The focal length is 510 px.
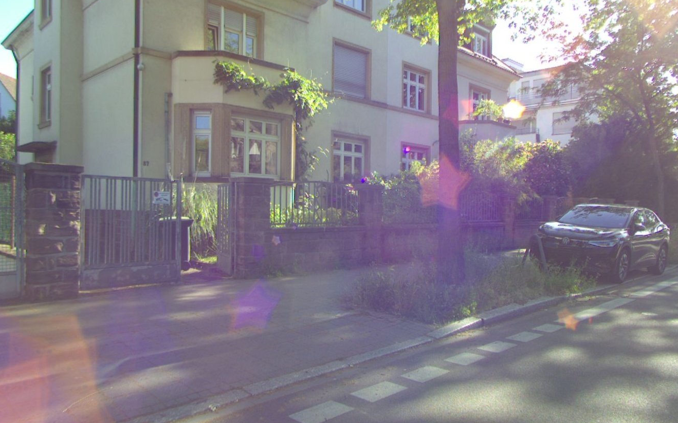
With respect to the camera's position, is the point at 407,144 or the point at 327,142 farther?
the point at 407,144

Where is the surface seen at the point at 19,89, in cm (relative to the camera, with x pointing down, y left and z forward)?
(-506, 1370, 2116)

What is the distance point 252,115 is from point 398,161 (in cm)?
808

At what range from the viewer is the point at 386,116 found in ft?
65.5

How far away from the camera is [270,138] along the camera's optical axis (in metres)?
14.5

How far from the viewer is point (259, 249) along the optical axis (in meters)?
9.37

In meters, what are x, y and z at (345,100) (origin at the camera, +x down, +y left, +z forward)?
(-3.83, -0.20, 18.29)

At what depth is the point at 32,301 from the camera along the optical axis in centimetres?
664

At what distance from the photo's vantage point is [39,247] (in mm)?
6705

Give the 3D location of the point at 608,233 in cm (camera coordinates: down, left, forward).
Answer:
(43, -555, 1085)

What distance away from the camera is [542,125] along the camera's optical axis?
41314 millimetres

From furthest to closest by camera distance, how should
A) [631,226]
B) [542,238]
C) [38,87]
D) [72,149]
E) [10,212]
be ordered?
[38,87] → [72,149] → [631,226] → [542,238] → [10,212]

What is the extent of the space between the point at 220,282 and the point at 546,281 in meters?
5.83

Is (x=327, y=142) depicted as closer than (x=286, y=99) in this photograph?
No

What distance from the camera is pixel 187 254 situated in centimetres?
1041

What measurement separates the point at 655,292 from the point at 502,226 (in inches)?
258

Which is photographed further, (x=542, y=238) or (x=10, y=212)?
(x=542, y=238)

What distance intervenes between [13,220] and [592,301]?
959 centimetres

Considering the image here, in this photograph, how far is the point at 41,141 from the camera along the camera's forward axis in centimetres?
1520

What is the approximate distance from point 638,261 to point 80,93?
1604cm

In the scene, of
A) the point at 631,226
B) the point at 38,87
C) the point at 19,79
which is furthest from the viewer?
the point at 19,79

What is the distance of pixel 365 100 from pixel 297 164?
4154 millimetres

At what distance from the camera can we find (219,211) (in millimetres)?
10150
